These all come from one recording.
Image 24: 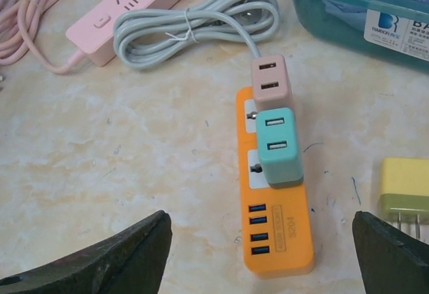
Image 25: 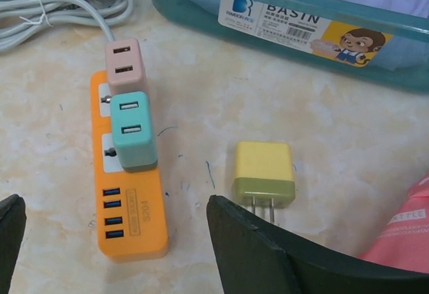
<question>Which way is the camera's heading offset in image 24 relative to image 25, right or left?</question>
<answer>Left.</answer>
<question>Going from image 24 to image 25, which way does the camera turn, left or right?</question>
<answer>Right.</answer>
